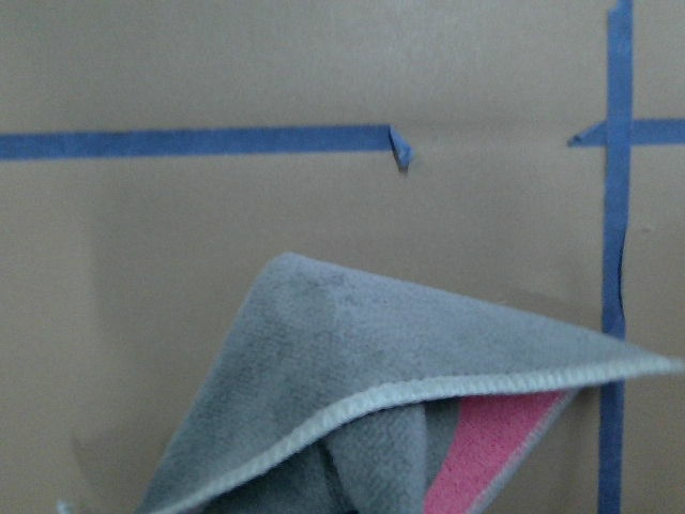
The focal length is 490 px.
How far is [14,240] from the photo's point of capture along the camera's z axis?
18.7 cm

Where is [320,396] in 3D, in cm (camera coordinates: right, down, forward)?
(-0.7, 4.4, 15.6)

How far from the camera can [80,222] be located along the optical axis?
18.7 cm

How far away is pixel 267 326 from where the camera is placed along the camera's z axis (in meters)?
0.18

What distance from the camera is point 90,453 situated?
7.60 inches

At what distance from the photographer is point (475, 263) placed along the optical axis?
192 mm

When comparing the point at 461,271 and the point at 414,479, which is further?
the point at 461,271

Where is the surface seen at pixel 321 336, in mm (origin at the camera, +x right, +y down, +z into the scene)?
(-7, 27, 167)

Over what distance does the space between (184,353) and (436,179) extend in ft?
0.39

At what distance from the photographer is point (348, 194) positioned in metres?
0.19

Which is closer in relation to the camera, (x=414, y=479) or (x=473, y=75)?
(x=414, y=479)

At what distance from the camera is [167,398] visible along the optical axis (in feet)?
0.63

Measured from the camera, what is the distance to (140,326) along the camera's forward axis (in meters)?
0.19

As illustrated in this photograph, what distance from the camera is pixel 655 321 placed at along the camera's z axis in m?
0.20

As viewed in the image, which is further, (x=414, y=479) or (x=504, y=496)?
(x=504, y=496)

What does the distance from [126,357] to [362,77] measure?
13.9 cm

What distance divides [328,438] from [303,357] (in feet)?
0.09

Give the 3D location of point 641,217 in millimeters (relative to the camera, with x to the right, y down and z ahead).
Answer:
(116, -15, 192)

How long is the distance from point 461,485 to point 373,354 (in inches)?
2.67

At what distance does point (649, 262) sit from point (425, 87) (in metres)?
0.11
